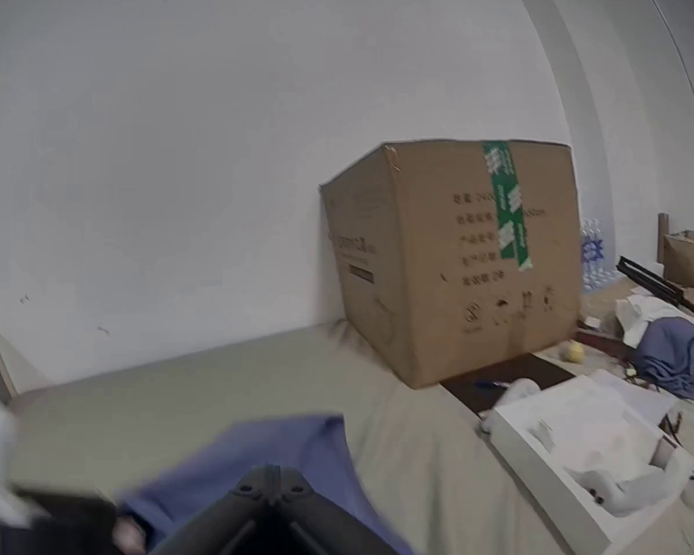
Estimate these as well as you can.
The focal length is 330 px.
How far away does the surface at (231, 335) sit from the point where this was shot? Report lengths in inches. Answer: 45.0 in
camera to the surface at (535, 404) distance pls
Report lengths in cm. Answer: 44.6 cm
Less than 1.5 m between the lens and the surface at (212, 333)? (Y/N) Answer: Y
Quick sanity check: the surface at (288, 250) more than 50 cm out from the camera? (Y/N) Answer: Y
